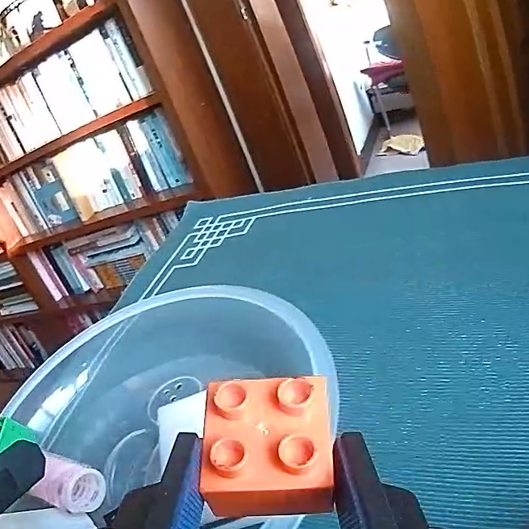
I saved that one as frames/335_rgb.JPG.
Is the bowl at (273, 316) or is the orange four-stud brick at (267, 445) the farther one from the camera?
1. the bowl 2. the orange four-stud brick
1. the bowl

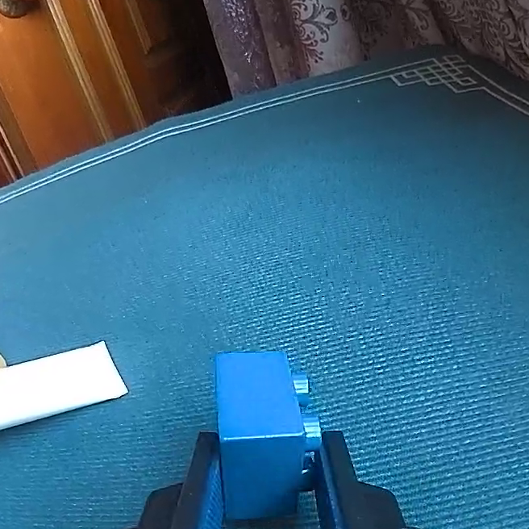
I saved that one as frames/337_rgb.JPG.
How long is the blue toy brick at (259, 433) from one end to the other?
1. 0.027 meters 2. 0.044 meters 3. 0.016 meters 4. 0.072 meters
2. 0.044 meters

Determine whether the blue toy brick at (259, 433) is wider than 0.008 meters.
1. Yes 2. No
1. Yes

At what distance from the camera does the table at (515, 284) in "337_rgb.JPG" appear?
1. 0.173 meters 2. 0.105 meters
1. 0.173 meters

